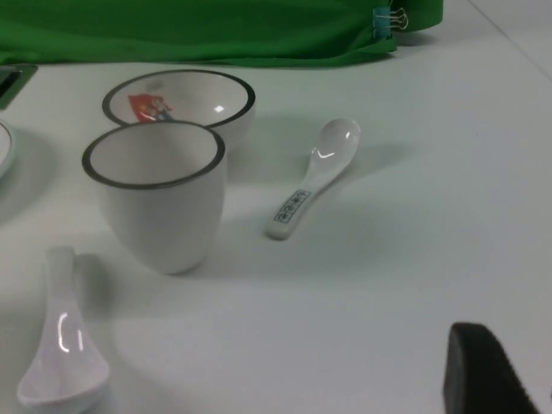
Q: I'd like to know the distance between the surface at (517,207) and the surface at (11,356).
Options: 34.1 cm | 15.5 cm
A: 34.1 cm
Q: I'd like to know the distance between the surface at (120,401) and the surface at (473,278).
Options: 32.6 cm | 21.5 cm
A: 21.5 cm
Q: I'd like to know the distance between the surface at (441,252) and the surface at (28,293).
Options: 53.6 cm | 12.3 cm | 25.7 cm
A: 25.7 cm
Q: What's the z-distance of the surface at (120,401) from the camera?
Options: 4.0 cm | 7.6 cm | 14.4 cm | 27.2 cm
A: 27.2 cm
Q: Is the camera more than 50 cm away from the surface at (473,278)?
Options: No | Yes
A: No
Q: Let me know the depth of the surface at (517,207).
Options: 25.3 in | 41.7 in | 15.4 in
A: 15.4 in
